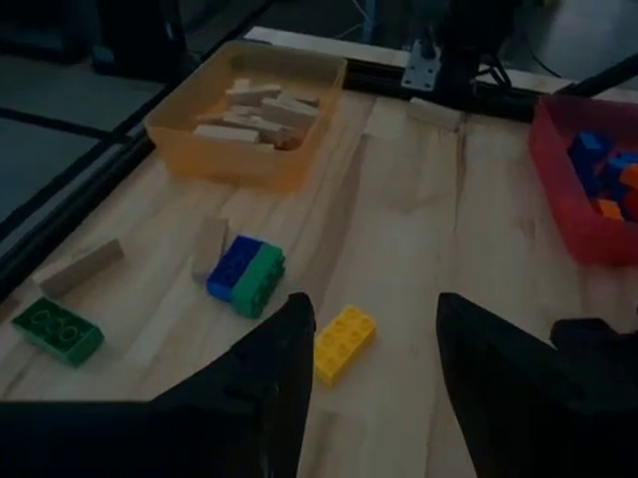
<question>A crop window starts centred on the image; to bring it closer to the tan wooden block located at column 61, row 276, should it slide right or left?</question>
<answer>left</answer>
<question>Suppose the green brick located at column 59, row 331 leans over sideways onto the small yellow plastic brick located at column 347, row 333. Which side of the green brick located at column 59, row 331 should be propped, right or left, camera's view?</question>
<answer>right</answer>
<question>Of right or left, which half of the picture lacks the green brick located at column 59, row 331?</question>
<answer>right</answer>
<question>Working right-to-left across the frame, which of the small yellow plastic brick located at column 347, row 333 and the tan wooden block located at column 61, row 276 gets handled last, the small yellow plastic brick located at column 347, row 333 or the tan wooden block located at column 61, row 276?</question>
<answer>the tan wooden block</answer>
